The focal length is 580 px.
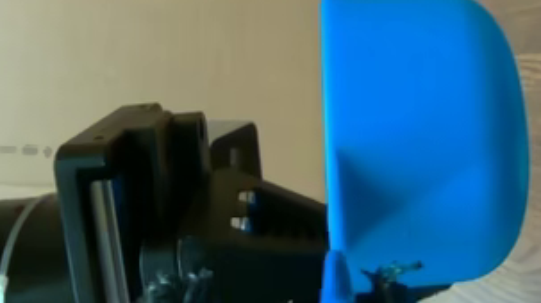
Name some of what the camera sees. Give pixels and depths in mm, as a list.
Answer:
- blue scoop [416, 132]: 125 mm

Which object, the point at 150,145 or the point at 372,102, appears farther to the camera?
the point at 150,145

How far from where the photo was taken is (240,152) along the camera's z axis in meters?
0.233

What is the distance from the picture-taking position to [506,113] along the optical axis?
0.128 metres

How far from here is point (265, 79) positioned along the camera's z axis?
908 millimetres

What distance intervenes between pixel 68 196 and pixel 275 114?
31.14 inches

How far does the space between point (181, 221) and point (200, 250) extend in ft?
0.055

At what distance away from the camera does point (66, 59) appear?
2.631ft

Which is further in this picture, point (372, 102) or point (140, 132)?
point (140, 132)

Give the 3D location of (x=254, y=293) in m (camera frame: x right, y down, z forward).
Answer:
(-0.004, 0.035, 0.150)

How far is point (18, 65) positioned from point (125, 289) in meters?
0.714

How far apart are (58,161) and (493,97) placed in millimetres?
102

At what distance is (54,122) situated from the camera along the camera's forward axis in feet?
2.656

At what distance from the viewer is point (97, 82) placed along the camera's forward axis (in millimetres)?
822

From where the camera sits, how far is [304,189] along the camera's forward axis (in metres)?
0.962

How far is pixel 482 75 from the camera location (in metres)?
0.126

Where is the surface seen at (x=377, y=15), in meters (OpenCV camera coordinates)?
(0.025, -0.032, 0.134)

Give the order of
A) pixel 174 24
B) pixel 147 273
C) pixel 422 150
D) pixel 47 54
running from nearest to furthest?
pixel 422 150 < pixel 147 273 < pixel 47 54 < pixel 174 24
